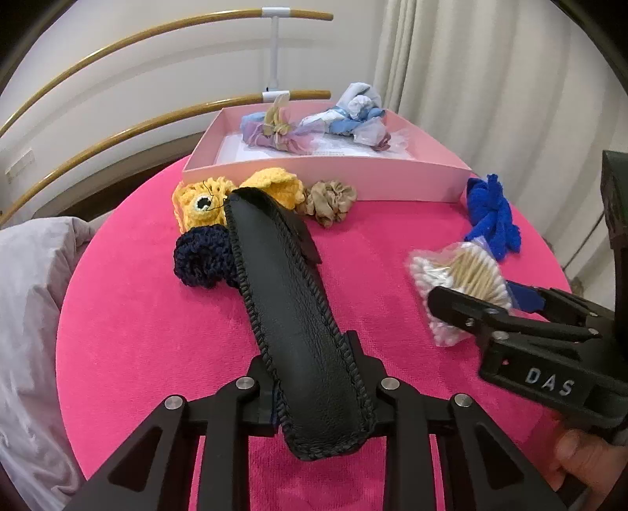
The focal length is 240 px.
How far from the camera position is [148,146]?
995 millimetres

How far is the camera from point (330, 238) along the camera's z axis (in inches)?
7.85

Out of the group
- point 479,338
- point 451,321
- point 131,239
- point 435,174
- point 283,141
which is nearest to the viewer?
point 479,338

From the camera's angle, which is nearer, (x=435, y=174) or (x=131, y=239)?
(x=131, y=239)

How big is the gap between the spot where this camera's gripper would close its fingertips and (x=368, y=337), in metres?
0.037

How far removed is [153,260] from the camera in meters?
0.176

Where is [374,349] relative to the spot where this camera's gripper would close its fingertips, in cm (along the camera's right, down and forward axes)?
(3.5, 1.2, 1.0)

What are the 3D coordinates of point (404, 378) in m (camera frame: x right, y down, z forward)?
(0.052, 0.063, 0.129)

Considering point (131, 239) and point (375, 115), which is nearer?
point (131, 239)

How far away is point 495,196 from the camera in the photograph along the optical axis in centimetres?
19.3

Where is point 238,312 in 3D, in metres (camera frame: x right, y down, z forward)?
(-0.051, 0.026, 0.152)

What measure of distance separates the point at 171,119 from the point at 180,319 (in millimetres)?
1056

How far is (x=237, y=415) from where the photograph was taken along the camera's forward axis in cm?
6.1

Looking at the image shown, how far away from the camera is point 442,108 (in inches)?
35.56

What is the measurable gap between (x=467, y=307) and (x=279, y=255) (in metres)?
0.098

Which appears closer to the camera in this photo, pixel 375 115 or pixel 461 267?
pixel 461 267

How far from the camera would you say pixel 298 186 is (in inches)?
7.86

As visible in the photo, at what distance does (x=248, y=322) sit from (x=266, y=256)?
0.052m

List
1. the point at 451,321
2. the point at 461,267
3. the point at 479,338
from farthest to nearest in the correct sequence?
the point at 461,267 → the point at 451,321 → the point at 479,338

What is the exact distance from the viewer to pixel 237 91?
1.028 meters

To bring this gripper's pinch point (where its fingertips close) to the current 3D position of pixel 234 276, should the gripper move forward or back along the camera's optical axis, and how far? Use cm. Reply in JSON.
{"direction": "forward", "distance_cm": 2.8}

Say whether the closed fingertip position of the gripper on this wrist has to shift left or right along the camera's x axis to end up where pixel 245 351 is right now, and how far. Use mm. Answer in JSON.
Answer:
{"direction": "left", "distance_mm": 42}

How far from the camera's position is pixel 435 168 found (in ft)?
0.732

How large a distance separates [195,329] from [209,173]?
0.433 feet

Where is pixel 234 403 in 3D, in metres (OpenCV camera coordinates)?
(-0.026, 0.041, 0.066)

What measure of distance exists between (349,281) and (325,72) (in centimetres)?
156.1

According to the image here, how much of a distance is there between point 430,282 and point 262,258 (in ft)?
0.342
